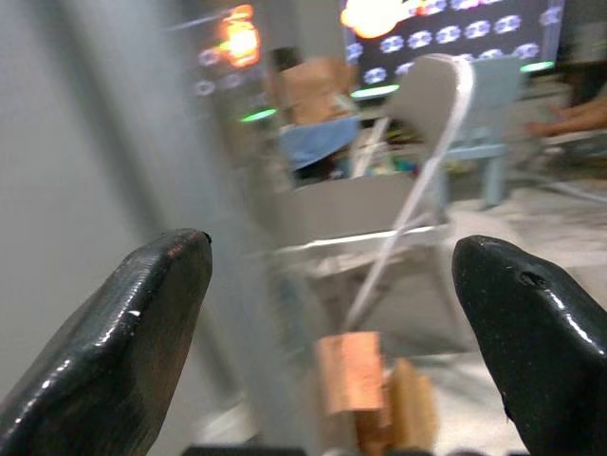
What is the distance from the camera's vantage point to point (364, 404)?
76.4 centimetres

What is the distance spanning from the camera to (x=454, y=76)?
2.691 feet

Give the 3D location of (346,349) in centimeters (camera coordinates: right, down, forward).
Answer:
(9.2, 27.6, 87.2)

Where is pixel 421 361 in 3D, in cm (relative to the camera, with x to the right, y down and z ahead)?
(30.6, 35.5, 101.7)

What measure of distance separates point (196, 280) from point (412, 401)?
3.029ft

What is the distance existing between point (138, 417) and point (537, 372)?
0.233 ft

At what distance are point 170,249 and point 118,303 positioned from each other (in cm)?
1.7

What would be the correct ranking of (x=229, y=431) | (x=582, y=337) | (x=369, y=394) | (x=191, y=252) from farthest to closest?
1. (x=369, y=394)
2. (x=229, y=431)
3. (x=191, y=252)
4. (x=582, y=337)

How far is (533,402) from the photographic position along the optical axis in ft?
0.233

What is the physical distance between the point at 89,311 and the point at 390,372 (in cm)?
103.0

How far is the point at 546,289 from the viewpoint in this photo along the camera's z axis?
2.74 inches

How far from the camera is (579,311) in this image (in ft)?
0.213

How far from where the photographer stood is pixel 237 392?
0.825 feet

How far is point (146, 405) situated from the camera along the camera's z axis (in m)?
0.068

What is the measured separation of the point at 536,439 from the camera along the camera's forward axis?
70mm

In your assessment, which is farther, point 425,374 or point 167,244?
point 425,374

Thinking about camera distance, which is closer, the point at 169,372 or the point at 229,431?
the point at 169,372

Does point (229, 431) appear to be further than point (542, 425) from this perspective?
Yes

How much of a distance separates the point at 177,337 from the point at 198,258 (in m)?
0.020

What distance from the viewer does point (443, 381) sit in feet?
3.150

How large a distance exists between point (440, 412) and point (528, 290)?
0.967 meters

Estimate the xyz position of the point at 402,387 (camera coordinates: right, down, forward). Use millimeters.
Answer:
(225, 373, 897)

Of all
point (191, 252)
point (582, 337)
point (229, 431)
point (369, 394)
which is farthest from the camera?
point (369, 394)
